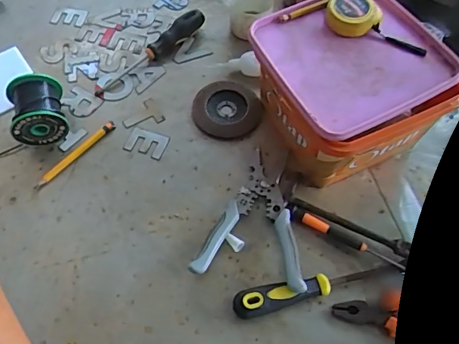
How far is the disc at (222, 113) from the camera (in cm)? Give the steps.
Opposite edges: (191, 110), (263, 110)
Physical size parallel to the image plane: about 10.1 cm
Apparent size = 263 - 191 = 72 px
Focal length: about 460 px
Depth = focal length * physical size / apparent size = 460 * 10.1 / 72 = 64.5 cm
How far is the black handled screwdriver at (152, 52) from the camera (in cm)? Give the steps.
Opposite edges: (97, 96), (194, 9)
Physical size parallel to the image plane: about 19.2 cm
Apparent size = sqrt((194 - 97)^2 + (96 - 9)^2) = 130 px
Depth = focal length * physical size / apparent size = 460 * 19.2 / 130 = 67.9 cm
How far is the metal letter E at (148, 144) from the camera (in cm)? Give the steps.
Opposite edges: (128, 137), (165, 149)
Physical size parallel to the image plane: about 5.3 cm
Apparent size = sqrt((165 - 128)^2 + (149 - 137)^2) = 39 px
Depth = focal length * physical size / apparent size = 460 * 5.3 / 39 = 62.5 cm
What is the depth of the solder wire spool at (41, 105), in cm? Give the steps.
Opposite edges: (37, 73), (37, 145)
Physical size parallel to the image plane: about 9.6 cm
Apparent size = 145 - 73 = 72 px
Depth = focal length * physical size / apparent size = 460 * 9.6 / 72 = 61.3 cm
